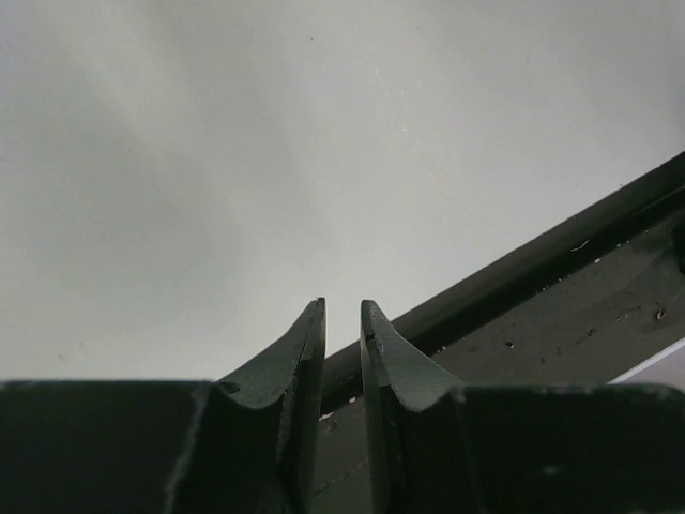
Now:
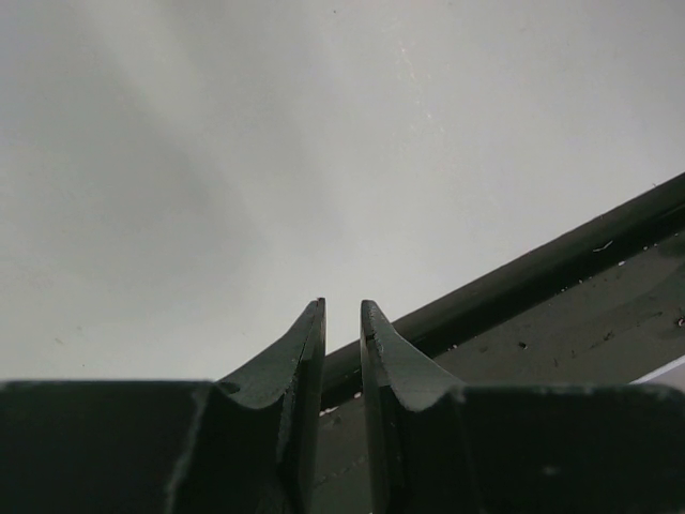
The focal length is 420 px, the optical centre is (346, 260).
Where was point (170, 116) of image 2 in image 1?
[164, 138]
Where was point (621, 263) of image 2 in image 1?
[597, 261]
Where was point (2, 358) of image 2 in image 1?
[6, 375]
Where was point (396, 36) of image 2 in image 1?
[371, 58]
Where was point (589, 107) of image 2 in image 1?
[554, 115]
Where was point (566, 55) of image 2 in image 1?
[529, 68]
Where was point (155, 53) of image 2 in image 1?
[149, 80]
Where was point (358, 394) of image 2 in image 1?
[352, 399]
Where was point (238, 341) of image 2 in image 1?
[234, 350]
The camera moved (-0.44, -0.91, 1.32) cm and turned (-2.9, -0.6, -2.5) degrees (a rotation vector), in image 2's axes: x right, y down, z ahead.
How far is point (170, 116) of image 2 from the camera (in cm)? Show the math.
In image 1: (164, 138)
Lens distortion: small
Corrected for the turn = (164, 138) rotated by (2.9, 0.6, 2.5) degrees = (172, 107)
Parallax in y = 107 - 116 = -9 px, too small to triangulate
Depth by eye ≈ 20.8 cm
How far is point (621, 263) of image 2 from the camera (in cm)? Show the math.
In image 1: (597, 261)
Lens distortion: small
Corrected for the turn = (597, 261) rotated by (2.9, 0.6, 2.5) degrees = (603, 251)
Parallax in x = 603 - 621 = -18 px
Pixels from centre = 603 - 346 = 257 px
Depth = (focal length · move right - pixels from centre · move ahead) / parallax = (420 · (-0.44) - 257 · 1.32) / (-18) = (-184.8 - 339.24) / (-18) = -524.04 / (-18) = 29.1 cm
